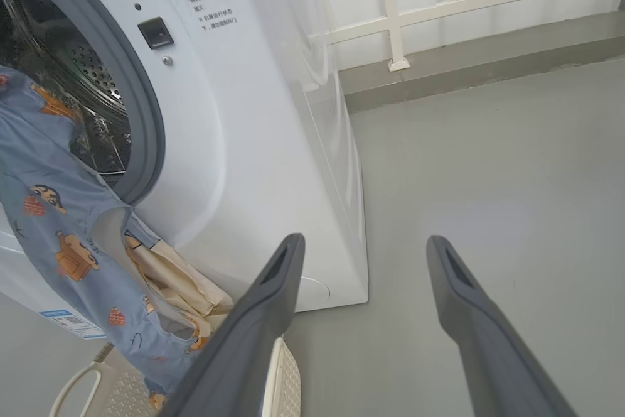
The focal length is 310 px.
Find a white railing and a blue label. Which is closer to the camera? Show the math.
White railing: at (394, 24), depth ≈ 94.5 cm
Blue label: at (70, 321), depth ≈ 52.0 cm
Depths: 52.0 < 94.5
Answer: blue label
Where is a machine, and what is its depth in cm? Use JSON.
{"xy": [255, 124], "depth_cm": 28.4}
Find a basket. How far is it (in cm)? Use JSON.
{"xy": [284, 376], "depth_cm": 35.5}
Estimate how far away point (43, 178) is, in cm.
29.4
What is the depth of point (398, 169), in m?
0.751
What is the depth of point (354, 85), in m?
0.987
